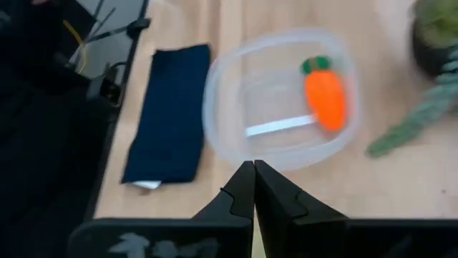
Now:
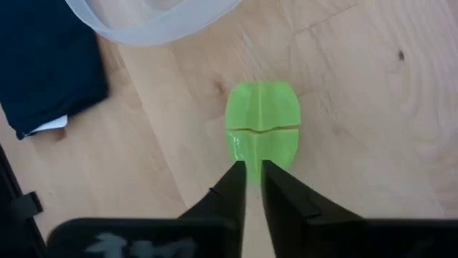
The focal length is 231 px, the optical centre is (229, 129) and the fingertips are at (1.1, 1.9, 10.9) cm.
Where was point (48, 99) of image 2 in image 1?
[155, 167]
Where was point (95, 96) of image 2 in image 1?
[184, 178]
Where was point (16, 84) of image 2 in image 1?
[144, 150]
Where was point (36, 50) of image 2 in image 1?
[166, 136]
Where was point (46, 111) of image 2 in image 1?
[151, 174]
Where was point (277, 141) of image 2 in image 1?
out of view
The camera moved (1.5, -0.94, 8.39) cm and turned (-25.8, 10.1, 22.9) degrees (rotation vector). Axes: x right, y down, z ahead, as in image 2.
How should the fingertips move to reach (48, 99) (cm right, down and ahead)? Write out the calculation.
In image 1: (155, 167)
Lens distortion: small
Corrected for the turn = (155, 167) rotated by (25.8, -10.1, -22.9) degrees = (109, 100)
Shift in x = 109 - 48 = 61 px
Pixels from centre = 109 - 229 = -120 px
Depth = (focal length × move right - pixels from centre × move ahead) / shift = (231 × 1.5 - (-120) × 8.39) / 61 = (346.5 - (-1006.8)) / 61 = 1353.3 / 61 = 22.2 cm
Right of the camera ≈ -17.7 cm
Down from the camera ≈ -2.9 cm
Offset = (right, down, depth) - fingertips = (-17.7, -2.9, 22.2) - (1.1, 1.9, 10.9) = (-18.8, -4.8, 11.3) cm
Would the fingertips close on that exact spot? no
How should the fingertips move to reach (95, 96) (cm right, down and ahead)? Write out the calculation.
In image 1: (184, 178)
Lens distortion: small
Corrected for the turn = (184, 178) rotated by (25.8, -10.1, -22.9) degrees = (144, 98)
Shift in x = 144 - 95 = 49 px
Pixels from centre = 144 - 229 = -85 px
Depth = (focal length × move right - pixels from centre × move ahead) / shift = (231 × 1.5 - (-85) × 8.39) / 49 = (346.5 - (-713.15)) / 49 = 1059.65 / 49 = 21.6 cm
Right of the camera ≈ -12.7 cm
Down from the camera ≈ -3.1 cm
Offset = (right, down, depth) - fingertips = (-12.7, -3.1, 21.6) - (1.1, 1.9, 10.9) = (-13.8, -5.0, 10.7) cm
Would the fingertips close on that exact spot? no
